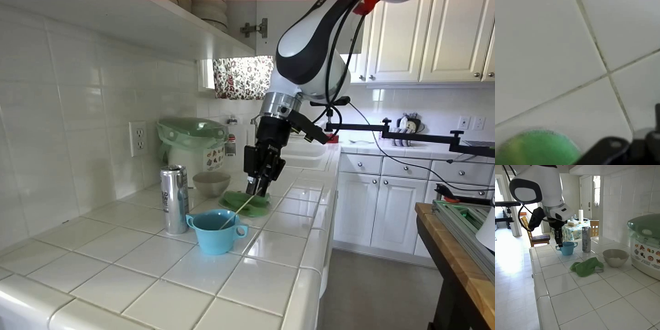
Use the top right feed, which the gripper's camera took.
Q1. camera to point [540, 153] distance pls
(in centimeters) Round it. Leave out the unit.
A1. 24

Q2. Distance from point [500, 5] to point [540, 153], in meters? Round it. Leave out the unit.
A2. 0.11

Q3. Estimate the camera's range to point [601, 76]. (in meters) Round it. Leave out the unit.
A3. 0.25

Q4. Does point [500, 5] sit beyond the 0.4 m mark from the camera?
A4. No.

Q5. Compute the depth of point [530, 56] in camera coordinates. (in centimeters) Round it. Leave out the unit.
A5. 23

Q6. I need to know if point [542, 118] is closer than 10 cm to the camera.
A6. No.

